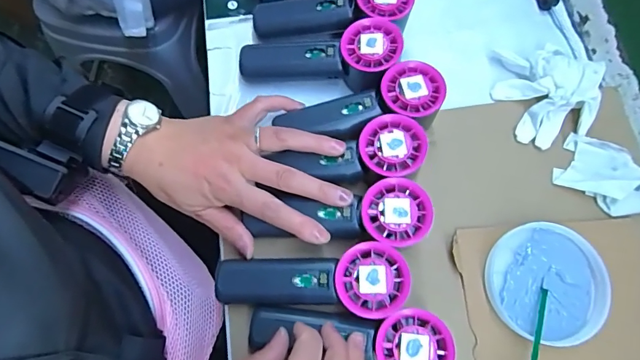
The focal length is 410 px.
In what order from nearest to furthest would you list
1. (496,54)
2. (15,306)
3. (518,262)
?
1. (15,306)
2. (518,262)
3. (496,54)

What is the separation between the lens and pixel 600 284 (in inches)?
14.00

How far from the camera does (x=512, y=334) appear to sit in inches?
13.77

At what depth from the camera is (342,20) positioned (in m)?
0.409

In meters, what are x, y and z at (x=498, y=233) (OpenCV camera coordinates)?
(0.165, 0.049, 0.381)

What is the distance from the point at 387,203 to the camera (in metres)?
0.334

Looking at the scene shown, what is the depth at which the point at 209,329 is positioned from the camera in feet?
1.279

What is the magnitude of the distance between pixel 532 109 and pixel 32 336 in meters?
0.429

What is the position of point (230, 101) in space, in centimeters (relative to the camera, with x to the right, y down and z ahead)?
(-9.3, -8.1, 42.5)

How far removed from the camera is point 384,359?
0.309 meters

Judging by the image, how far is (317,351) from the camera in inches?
10.27

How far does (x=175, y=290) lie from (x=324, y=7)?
0.309m

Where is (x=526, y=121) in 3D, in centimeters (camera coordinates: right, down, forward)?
(20.5, -5.8, 41.0)

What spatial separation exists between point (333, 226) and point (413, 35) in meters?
0.236

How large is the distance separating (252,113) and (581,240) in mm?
313

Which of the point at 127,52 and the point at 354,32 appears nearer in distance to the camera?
the point at 354,32

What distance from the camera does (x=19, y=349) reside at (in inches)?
7.31

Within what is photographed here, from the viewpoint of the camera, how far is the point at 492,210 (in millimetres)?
388

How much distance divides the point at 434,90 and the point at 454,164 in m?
0.076

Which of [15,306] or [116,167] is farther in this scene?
[116,167]

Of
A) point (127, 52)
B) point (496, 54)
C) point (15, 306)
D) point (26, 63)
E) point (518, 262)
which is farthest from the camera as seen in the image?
point (127, 52)

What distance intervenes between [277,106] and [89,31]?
0.571m

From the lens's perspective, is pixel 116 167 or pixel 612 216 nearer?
pixel 116 167
